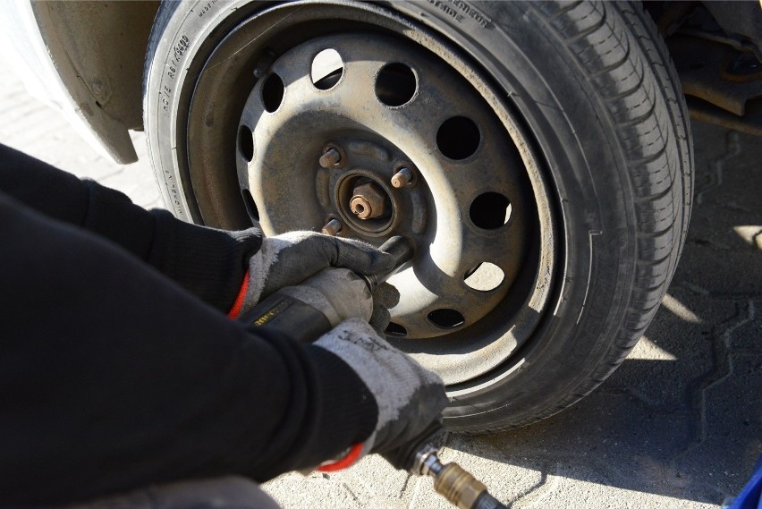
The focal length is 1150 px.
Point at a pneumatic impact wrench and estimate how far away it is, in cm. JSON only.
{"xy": [327, 314], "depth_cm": 89.5}
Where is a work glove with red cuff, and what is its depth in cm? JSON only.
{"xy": [310, 261], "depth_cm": 95.0}
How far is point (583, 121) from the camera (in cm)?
83.7
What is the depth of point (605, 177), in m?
0.85
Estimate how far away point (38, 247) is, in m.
0.68
